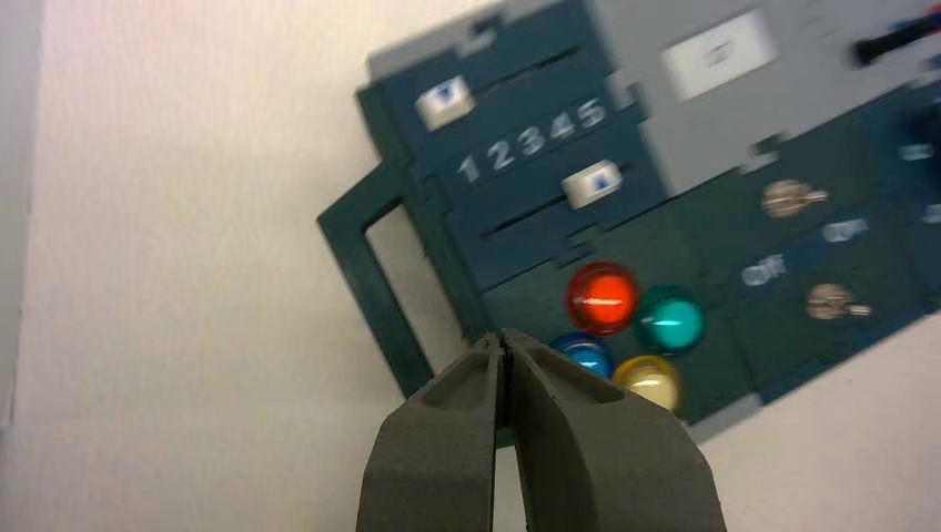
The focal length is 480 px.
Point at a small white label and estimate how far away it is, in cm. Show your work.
Location: (714, 58)
Edge pixels: (708, 30), (731, 80)
Size in pixels = sqrt((731 - 708)^2 + (80 - 30)^2) = 55 px
Actual size ≈ 2.5 cm
Distance from the camera = focal length * actual size / size in pixels = 480 * 2.5 / 55 = 21.8 cm
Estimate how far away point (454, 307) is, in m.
0.215
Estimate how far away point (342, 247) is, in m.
0.208
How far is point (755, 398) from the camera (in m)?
0.225
